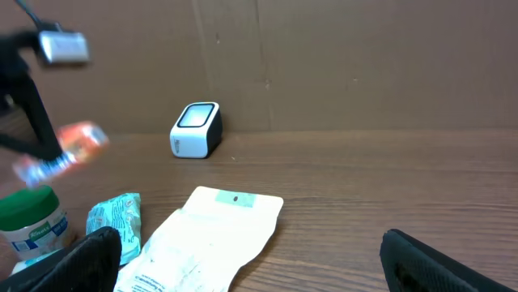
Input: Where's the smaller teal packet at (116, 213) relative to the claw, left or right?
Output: I'd say left.
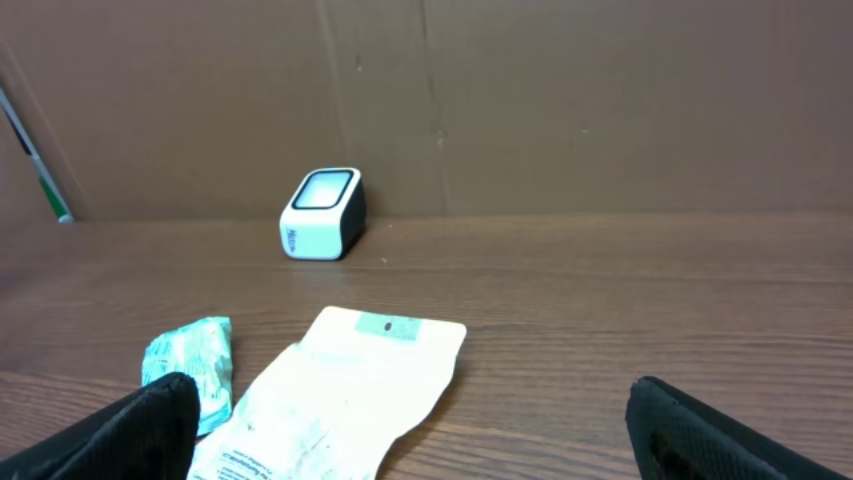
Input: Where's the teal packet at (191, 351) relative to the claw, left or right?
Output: I'd say left.
